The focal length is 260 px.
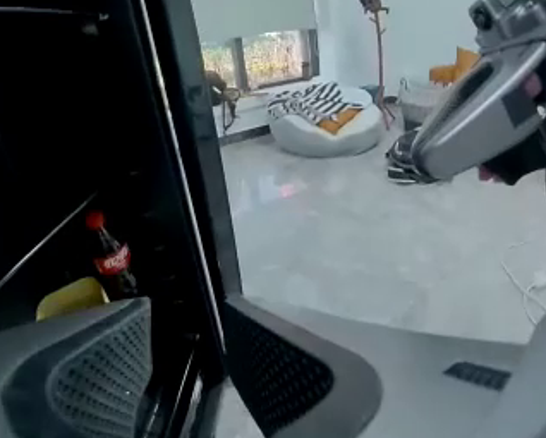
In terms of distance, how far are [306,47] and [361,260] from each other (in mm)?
2277

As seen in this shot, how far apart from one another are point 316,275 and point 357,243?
0.263 metres

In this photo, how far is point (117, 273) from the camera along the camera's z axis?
0.343 metres

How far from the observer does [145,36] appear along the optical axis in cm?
21.0

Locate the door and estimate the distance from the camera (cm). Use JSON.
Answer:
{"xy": [170, 181], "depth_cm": 31.5}

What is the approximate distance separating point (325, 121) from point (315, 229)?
38.90 inches

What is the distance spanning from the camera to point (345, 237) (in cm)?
120.0

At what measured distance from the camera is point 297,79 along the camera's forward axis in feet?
8.207

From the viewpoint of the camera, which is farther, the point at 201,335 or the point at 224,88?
the point at 224,88

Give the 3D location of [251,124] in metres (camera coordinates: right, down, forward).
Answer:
(-0.166, -0.832, 2.203)

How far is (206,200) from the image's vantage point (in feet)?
1.139

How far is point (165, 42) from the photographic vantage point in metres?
0.222

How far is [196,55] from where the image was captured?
0.253 meters

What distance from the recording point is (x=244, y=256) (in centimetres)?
112.2

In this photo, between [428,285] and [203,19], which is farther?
[203,19]

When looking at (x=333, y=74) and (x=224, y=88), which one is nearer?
(x=224, y=88)

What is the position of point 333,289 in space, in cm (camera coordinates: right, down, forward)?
(22.5, 25.6, 98.0)

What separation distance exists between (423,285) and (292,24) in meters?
2.406
